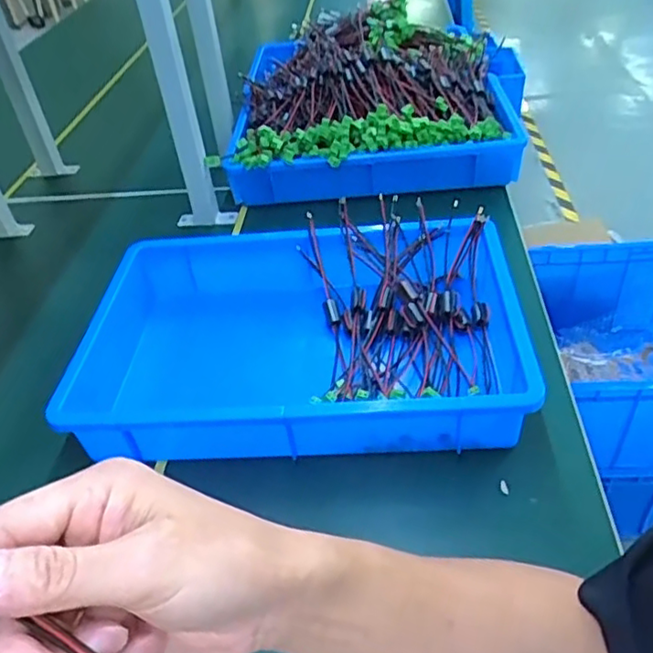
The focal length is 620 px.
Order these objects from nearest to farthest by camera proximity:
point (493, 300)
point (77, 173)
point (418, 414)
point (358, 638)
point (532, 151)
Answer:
1. point (358, 638)
2. point (418, 414)
3. point (493, 300)
4. point (77, 173)
5. point (532, 151)

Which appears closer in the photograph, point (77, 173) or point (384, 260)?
point (384, 260)

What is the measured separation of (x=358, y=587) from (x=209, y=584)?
0.080m

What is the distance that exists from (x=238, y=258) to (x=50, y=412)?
0.275 meters

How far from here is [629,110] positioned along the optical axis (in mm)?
2461

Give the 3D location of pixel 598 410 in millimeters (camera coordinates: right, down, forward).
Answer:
(429, 132, 979)

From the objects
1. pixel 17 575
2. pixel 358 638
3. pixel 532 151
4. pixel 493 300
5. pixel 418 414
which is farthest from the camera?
pixel 532 151

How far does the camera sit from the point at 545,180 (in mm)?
2015

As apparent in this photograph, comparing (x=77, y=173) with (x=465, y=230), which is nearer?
(x=465, y=230)

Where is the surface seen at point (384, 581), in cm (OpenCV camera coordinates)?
(2.8, 12.2, 29.7)

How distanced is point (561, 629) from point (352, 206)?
65.0 cm

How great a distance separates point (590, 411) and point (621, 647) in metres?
0.695

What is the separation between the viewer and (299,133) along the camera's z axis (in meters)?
0.829

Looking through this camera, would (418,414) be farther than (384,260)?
No

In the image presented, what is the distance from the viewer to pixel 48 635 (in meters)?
0.232

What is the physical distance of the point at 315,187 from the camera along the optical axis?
2.819 ft

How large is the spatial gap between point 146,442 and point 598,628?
38.3cm

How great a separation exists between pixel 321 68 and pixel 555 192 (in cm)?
137.8

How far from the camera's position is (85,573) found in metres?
0.227

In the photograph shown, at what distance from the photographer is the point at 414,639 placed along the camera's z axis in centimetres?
30.8

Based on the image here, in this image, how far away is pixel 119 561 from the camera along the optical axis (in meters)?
0.231

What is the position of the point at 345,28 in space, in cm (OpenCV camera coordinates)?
(2.9, -46.6, 96.7)

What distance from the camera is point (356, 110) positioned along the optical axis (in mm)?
864
